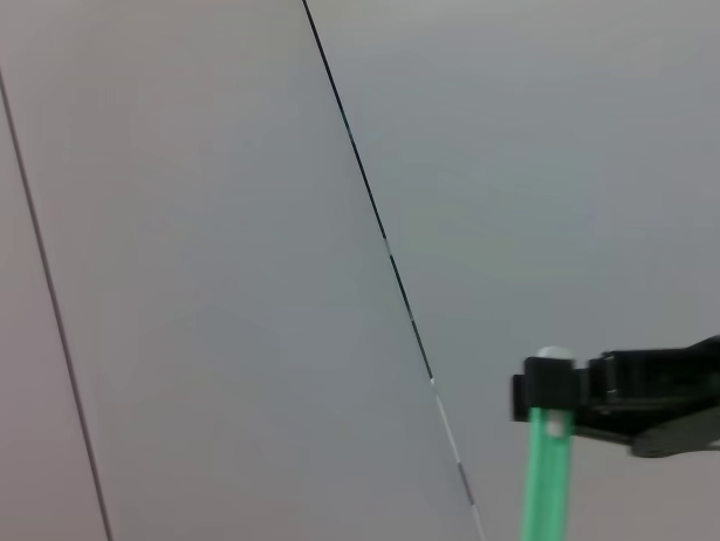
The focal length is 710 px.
I want to know how far the spot at (280, 15) is from the camera. (in inches) approximately 31.7 inches
What distance is the spot at (525, 26) from the camera at (inches)? approximately 27.7 inches
Need to know the nearer one: the spot at (60, 32) or the spot at (283, 62). the spot at (60, 32)
what is distance of the spot at (639, 116) to the camera
(in inches) approximately 25.5 inches
